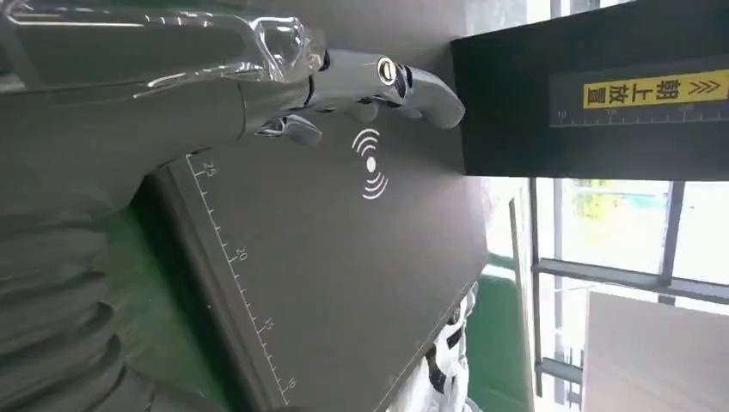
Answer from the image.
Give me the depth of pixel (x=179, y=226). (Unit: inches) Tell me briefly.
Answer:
From the viewpoint of this photo, pixel (x=179, y=226) is 7 inches away.
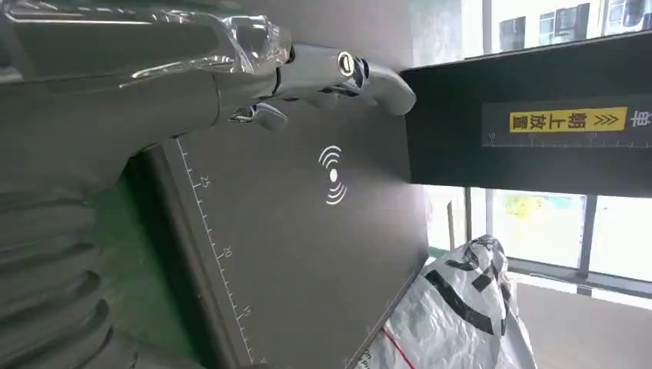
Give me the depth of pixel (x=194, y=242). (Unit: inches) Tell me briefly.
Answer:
From the viewpoint of this photo, pixel (x=194, y=242) is 8 inches away.
